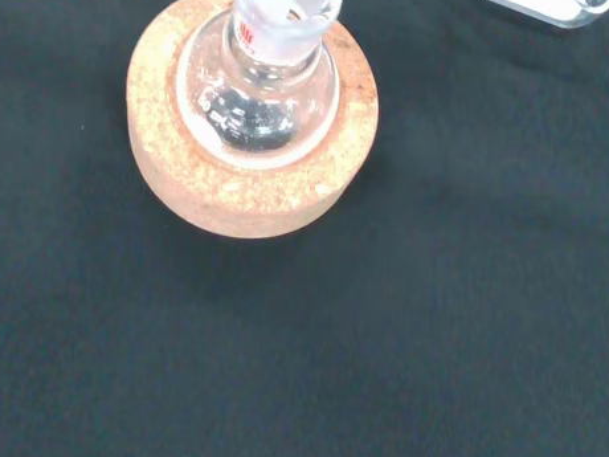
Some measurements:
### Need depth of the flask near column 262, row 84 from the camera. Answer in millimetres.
236

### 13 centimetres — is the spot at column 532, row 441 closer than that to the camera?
nope

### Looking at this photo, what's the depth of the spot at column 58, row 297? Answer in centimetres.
25.5

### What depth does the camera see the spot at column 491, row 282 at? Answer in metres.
0.284

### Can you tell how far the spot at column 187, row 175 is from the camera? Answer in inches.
9.6

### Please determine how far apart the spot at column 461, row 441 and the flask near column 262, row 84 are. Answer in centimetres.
13.3

